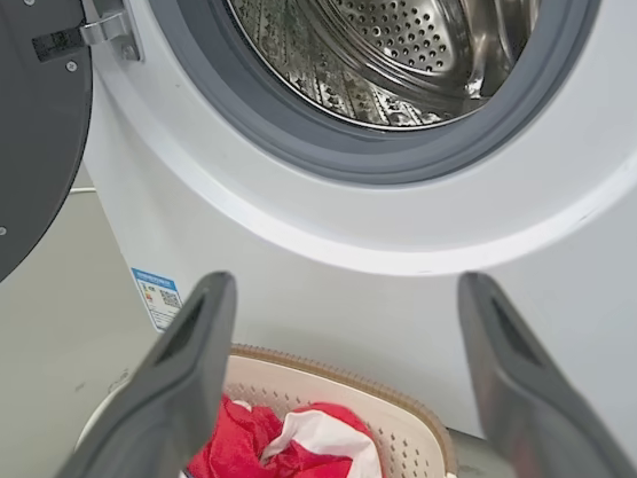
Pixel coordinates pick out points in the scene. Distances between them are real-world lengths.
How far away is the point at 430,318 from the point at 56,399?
51.5cm

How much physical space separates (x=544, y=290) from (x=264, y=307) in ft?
0.982

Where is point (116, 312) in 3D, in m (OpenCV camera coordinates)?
(-0.306, 0.111, 0.863)

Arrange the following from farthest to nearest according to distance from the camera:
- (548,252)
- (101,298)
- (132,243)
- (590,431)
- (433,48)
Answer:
1. (101,298)
2. (433,48)
3. (132,243)
4. (548,252)
5. (590,431)

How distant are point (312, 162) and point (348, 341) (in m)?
0.198

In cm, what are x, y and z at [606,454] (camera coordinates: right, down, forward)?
(3.7, 2.8, 7.1)

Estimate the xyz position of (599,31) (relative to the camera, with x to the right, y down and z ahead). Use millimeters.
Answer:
(167, -123, 334)

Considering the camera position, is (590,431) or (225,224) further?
(225,224)

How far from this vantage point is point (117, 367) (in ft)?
2.511

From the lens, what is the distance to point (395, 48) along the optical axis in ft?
2.598

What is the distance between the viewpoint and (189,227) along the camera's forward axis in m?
0.591

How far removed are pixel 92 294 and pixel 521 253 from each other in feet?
2.333

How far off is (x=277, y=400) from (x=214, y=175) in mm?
234

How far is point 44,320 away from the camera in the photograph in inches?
34.36

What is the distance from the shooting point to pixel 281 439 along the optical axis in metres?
0.543

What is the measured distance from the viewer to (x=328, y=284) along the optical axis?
1.788ft

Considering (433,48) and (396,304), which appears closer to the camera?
(396,304)

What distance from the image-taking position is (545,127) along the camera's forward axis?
382mm

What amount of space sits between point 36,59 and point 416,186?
31.4cm

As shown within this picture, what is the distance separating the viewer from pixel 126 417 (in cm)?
7.8

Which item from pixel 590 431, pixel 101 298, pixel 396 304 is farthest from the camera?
pixel 101 298

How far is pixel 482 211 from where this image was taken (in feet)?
1.438

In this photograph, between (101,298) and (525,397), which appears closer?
(525,397)
